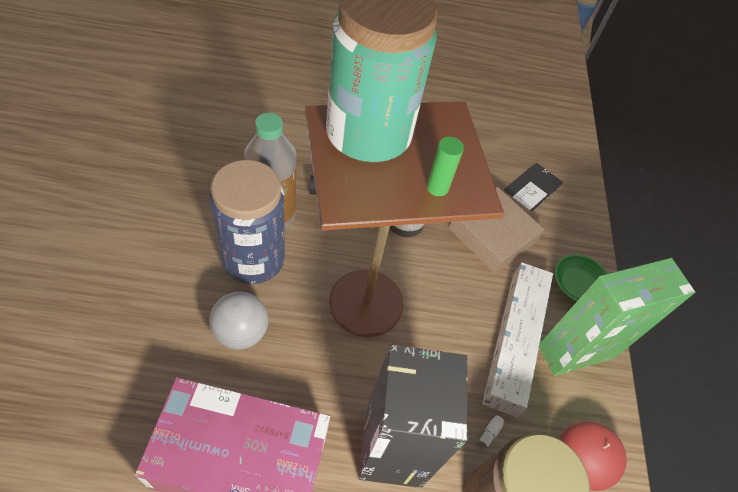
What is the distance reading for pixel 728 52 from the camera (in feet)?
7.643

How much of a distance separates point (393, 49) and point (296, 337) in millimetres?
404

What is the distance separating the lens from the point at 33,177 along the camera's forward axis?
78.4 cm

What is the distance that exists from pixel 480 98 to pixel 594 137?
0.198 metres

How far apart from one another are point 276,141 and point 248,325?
8.31 inches

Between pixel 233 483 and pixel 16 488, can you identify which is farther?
pixel 16 488

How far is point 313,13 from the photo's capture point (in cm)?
104.7

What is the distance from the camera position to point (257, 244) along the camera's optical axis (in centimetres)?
65.3

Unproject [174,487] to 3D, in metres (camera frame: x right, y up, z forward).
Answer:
(-0.185, -0.230, 0.547)

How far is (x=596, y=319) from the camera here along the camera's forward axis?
603 millimetres

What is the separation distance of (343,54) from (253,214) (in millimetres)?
245

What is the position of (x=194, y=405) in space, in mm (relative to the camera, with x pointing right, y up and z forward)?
(-174, -159, 575)

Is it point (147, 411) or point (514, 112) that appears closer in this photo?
point (147, 411)

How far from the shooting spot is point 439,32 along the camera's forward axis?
3.472ft

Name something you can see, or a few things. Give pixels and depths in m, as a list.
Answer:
- cylinder (444, 166): 0.453 m

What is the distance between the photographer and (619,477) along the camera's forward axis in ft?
1.977

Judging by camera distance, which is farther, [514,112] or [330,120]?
[514,112]

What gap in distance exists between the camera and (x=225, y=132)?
867mm
